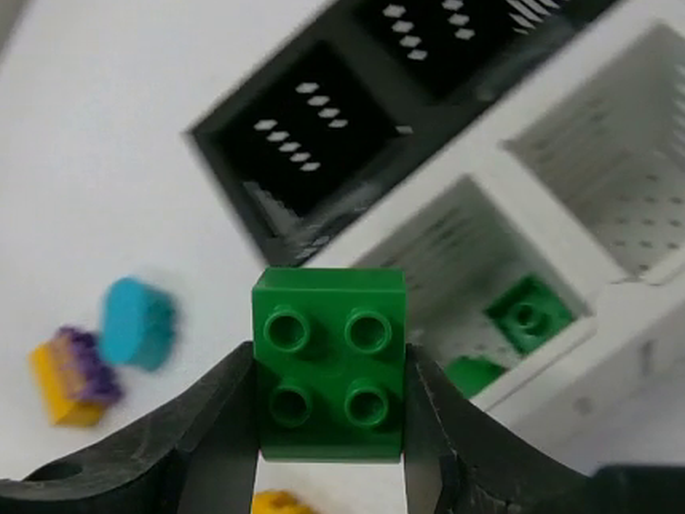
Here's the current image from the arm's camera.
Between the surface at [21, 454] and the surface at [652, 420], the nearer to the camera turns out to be the surface at [652, 420].
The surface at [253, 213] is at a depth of 29 centimetres.
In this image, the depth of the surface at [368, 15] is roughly 31 centimetres.
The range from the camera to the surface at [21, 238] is 56 centimetres.
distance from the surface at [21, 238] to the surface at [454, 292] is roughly 41 centimetres
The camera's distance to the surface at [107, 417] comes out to 46 centimetres.
